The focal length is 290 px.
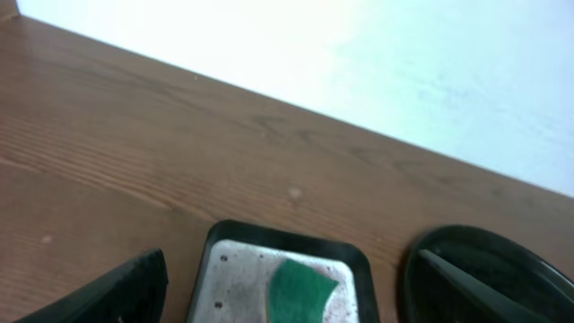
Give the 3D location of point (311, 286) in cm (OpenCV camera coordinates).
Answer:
(2.3, 13.0, 30.2)

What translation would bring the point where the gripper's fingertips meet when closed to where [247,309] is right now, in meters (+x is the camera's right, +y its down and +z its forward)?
(-0.041, 0.114, 0.193)

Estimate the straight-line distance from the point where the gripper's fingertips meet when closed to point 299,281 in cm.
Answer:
22.5

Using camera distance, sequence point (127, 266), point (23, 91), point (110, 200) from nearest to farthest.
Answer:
point (127, 266)
point (110, 200)
point (23, 91)

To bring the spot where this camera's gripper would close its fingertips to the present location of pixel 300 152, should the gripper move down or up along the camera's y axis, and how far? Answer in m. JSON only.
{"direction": "up", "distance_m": 0.051}

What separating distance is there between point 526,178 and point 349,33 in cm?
55.9

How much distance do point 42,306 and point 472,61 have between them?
0.70 m

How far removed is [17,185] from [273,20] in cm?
44.9

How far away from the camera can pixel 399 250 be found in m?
0.42

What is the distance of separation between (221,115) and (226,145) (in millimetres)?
84

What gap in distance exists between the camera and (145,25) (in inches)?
22.20

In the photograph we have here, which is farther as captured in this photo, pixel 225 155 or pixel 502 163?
pixel 502 163

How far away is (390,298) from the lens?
35.9cm

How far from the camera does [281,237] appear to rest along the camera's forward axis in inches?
13.32

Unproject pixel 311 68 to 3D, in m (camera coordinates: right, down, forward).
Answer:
(0.045, -0.186, 0.582)

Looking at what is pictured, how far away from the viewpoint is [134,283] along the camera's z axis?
0.08 metres

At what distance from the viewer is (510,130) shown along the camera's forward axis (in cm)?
61.9

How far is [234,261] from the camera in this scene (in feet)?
1.05

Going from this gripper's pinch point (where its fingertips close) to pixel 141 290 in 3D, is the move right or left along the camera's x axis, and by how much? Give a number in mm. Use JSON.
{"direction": "left", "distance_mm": 40}

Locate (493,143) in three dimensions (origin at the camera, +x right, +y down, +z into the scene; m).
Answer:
(0.456, -0.041, 0.644)

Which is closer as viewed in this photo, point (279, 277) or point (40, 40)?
point (279, 277)

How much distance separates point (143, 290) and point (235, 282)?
24.1cm

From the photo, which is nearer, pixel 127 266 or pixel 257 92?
pixel 127 266

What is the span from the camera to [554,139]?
2.042 feet

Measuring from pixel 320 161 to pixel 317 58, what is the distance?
0.21 m

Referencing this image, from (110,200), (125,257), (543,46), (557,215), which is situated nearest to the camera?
(125,257)

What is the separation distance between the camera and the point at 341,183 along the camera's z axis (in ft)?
1.62
